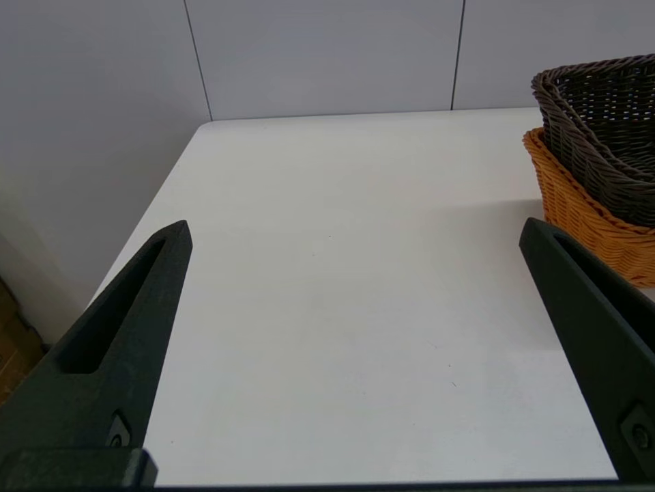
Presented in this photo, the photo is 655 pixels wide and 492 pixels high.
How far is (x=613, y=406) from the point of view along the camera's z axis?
8.3cm

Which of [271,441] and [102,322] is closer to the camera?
[102,322]

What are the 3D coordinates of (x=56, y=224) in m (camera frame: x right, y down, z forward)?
(-0.523, -0.041, 0.849)

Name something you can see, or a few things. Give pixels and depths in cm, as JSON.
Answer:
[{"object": "orange basket", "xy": [631, 242], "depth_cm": 31.0}]

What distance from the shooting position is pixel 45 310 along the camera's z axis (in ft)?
3.366

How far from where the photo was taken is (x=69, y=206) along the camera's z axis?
82.1 centimetres

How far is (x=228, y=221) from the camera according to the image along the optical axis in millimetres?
497

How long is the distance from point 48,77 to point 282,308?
0.568 m

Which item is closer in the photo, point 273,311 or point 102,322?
point 102,322

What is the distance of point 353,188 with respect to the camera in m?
0.539

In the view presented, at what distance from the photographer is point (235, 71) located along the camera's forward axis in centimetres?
66.6

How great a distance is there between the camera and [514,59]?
649 mm

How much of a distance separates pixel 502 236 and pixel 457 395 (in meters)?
0.202

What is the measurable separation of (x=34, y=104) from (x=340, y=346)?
2.159 feet

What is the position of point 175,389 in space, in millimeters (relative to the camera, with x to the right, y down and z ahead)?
(-117, 110, 336)

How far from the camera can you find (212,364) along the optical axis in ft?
1.156

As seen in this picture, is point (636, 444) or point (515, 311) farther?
point (515, 311)

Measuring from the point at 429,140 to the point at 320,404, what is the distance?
43.0cm
